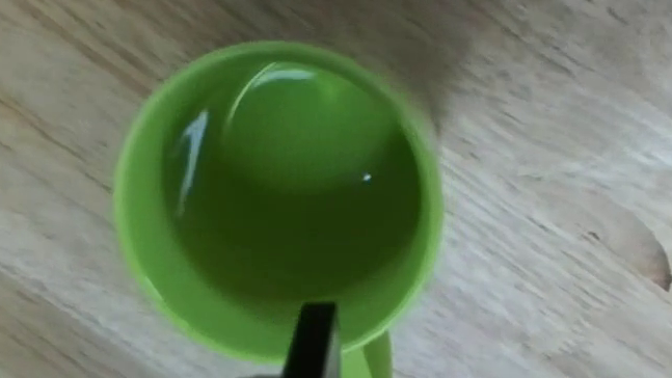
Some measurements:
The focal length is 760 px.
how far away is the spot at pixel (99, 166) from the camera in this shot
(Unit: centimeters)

30.1

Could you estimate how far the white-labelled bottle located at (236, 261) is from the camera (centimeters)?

Can't see any white-labelled bottle

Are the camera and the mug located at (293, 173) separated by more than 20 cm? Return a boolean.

True

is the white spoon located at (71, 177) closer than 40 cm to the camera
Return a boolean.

Not in this picture

